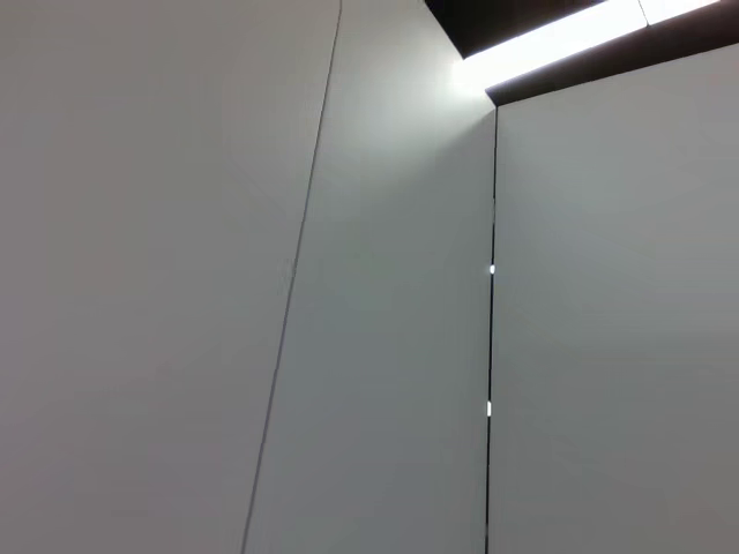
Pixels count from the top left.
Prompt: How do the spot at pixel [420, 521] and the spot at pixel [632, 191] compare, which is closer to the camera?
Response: The spot at pixel [420, 521]

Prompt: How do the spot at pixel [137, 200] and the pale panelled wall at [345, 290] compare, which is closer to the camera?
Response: The spot at pixel [137, 200]

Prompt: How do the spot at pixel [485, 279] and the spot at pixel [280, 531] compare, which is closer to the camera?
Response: The spot at pixel [280, 531]

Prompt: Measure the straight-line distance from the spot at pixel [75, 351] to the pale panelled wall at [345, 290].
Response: 308 millimeters

